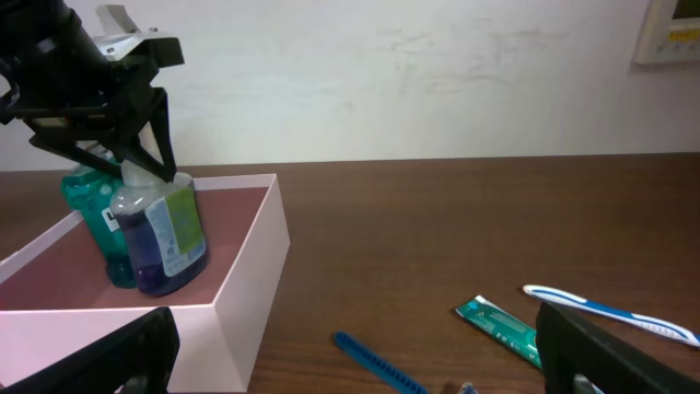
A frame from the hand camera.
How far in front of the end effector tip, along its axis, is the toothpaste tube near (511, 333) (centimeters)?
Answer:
Roughly 13.5 centimeters.
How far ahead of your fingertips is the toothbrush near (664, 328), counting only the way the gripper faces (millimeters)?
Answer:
Close to 136 millimeters.
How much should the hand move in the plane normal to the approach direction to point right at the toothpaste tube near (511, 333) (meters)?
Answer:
It's 0.128 meters right and 0.141 meters down in the gripper's frame.
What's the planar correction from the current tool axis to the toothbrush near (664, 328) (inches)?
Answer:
To center the toothbrush near (664, 328) on the tool axis, the gripper moves 9.7 inches right and 5.4 inches down.
